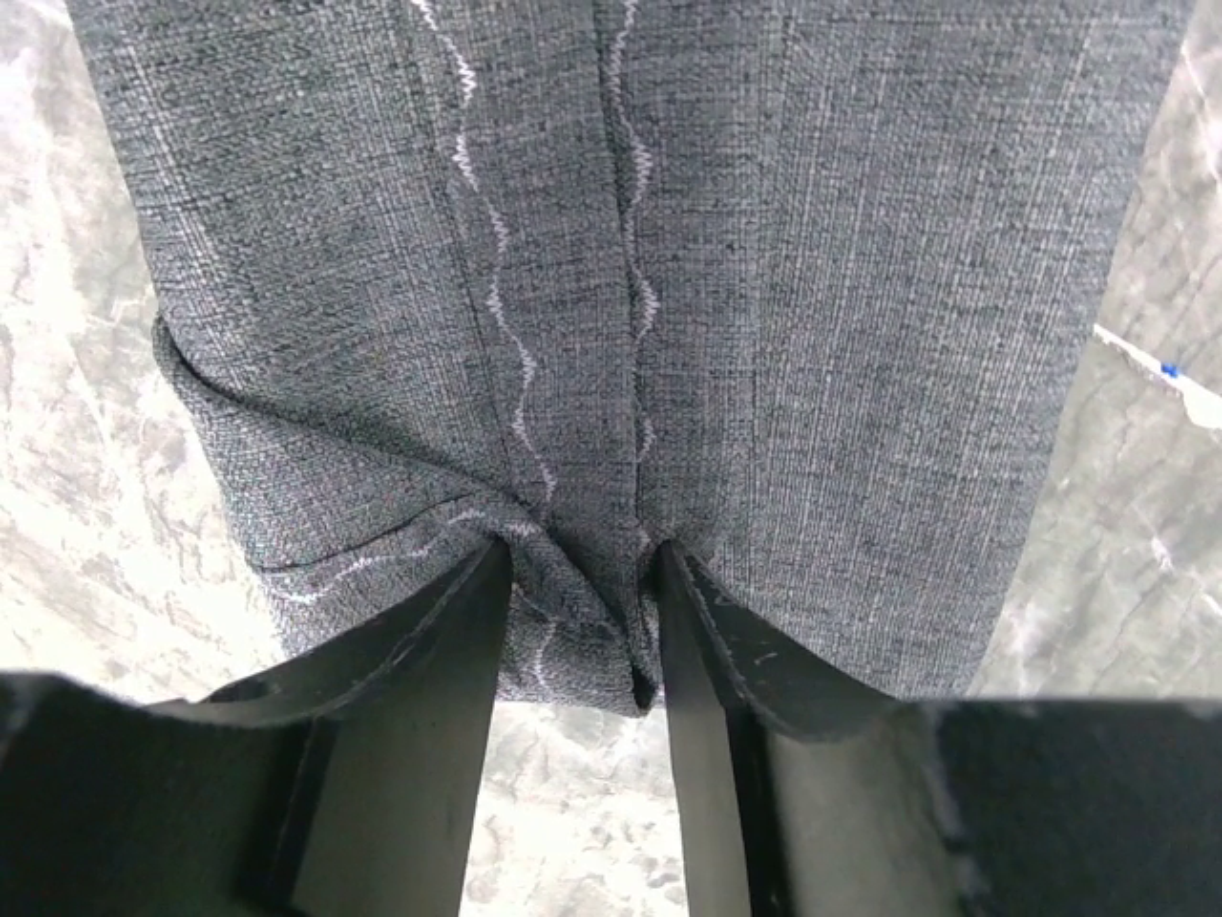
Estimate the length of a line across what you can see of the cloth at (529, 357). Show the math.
True size ≈ 15.7 cm
Endpoints: (157, 357), (1077, 357)
Size in the image = 1077 - 157 = 920 px
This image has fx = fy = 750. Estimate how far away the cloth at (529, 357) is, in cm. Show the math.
Distance = focal length * true size / size in the image = 750 * 15.7 / 920 = 12.8 cm
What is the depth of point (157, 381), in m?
0.138
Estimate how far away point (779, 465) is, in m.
0.143
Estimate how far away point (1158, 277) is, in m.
0.137
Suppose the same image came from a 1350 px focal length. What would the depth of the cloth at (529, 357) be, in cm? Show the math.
Distance = focal length * true size / size in the image = 1350 * 15.7 / 920 = 23.0 cm
